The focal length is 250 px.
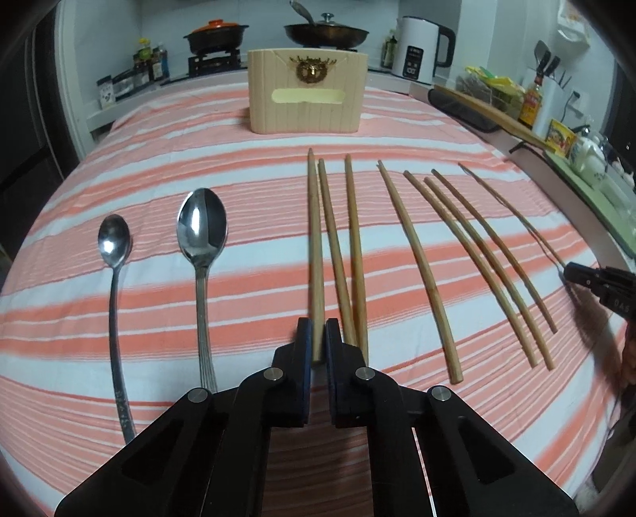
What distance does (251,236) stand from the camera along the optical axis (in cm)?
17.8

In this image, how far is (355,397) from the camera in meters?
0.07

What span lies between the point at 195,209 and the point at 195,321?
0.08 metres

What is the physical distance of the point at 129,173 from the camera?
0.790ft

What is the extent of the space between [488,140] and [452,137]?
0.12 meters

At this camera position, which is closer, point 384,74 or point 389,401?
point 389,401

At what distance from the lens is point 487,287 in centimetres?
15.9

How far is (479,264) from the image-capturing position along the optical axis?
0.17 m

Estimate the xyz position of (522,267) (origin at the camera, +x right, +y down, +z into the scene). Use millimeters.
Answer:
(202, 4, 177)

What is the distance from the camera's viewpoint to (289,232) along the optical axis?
0.18 m

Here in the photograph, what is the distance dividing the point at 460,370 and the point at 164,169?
0.34 meters

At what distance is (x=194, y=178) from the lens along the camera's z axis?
227 mm

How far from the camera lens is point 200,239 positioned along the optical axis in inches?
6.21

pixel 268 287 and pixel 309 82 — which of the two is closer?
pixel 268 287

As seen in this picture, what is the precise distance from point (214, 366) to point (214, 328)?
0.02 m

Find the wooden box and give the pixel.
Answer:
[305, 96]

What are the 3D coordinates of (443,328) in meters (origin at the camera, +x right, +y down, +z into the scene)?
(0.080, 0.041, 0.135)

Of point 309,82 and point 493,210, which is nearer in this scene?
point 493,210
